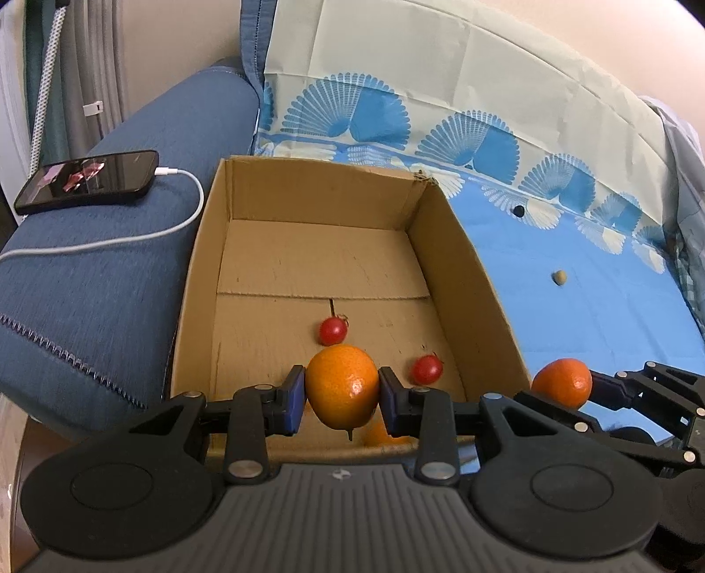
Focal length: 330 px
The spot at 502,165 has a depth from the camera of 68.8 centimeters.
The camera depth at the spot at 453,170 is 69.5 centimeters.
The spot at 358,108 has a depth from the camera of 60.3 centimeters.
Between the spot at 558,243 and the spot at 397,364, the greater distance from the camera belongs to the spot at 558,243.
From the camera's viewpoint, the closer of the spot at 587,405 and the spot at 487,438 is the spot at 487,438.
Between the spot at 587,405 and the spot at 558,243, the distance is 39.9 centimeters.
